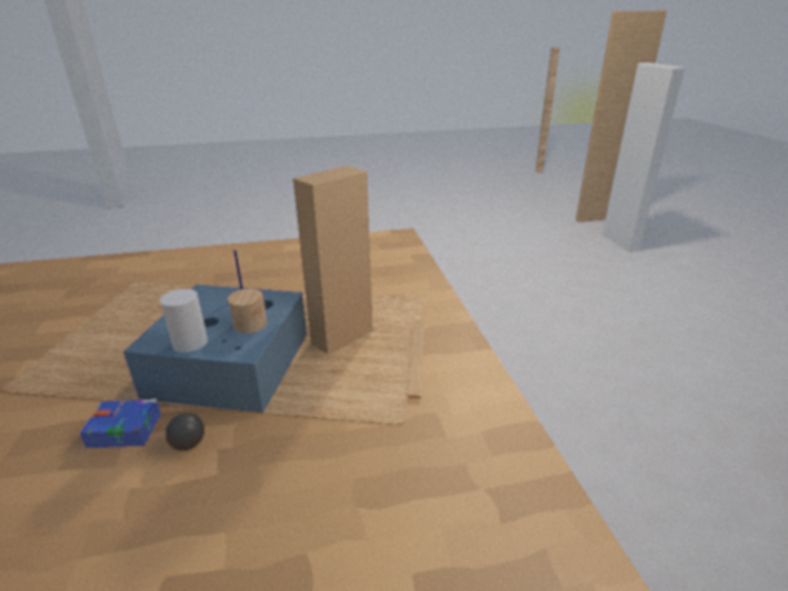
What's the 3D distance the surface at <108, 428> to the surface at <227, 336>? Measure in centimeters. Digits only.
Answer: 16
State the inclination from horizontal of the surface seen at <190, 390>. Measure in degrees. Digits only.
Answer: 90
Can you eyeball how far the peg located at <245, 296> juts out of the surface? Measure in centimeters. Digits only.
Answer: 4
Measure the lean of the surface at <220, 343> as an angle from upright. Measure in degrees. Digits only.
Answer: 90
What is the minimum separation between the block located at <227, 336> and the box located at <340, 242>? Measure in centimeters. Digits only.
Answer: 1
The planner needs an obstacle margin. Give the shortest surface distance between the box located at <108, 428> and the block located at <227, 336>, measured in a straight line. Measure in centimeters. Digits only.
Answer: 2
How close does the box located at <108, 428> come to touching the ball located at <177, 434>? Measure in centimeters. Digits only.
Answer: 3
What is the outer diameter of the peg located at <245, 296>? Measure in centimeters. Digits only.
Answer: 4
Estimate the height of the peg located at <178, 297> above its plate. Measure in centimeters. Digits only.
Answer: 6
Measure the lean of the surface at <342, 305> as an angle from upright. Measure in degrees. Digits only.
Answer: 0
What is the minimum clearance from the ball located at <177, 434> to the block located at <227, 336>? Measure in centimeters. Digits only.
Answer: 4
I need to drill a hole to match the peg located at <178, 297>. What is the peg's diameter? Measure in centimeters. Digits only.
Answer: 4
